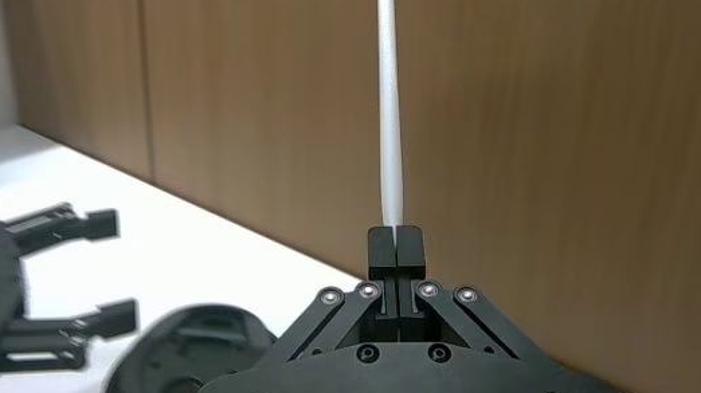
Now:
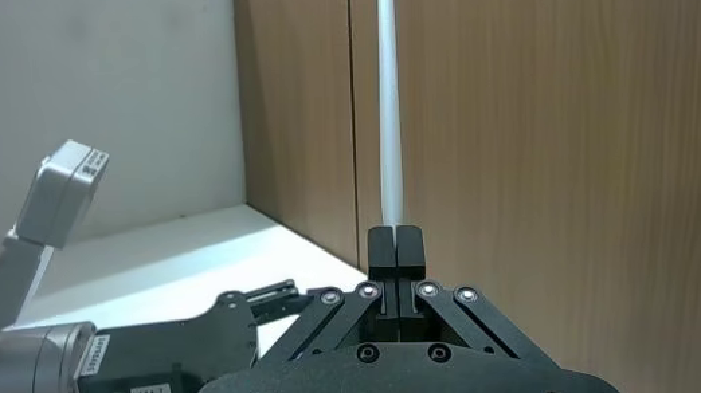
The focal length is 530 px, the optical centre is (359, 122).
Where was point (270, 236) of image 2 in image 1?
[48, 158]
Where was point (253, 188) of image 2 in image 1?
[27, 109]
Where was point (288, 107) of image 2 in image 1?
[63, 12]
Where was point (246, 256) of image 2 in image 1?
[17, 182]
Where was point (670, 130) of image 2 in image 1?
[447, 28]
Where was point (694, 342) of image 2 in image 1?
[458, 219]
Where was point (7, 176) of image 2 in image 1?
out of view
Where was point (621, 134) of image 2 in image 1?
[405, 33]
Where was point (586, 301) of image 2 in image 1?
[372, 194]
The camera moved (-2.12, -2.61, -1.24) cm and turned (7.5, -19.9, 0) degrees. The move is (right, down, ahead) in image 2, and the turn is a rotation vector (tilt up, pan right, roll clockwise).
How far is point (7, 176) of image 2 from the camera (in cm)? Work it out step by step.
Match in image 1: out of view, so can't triangulate
Estimated depth ≈ 77.4 cm
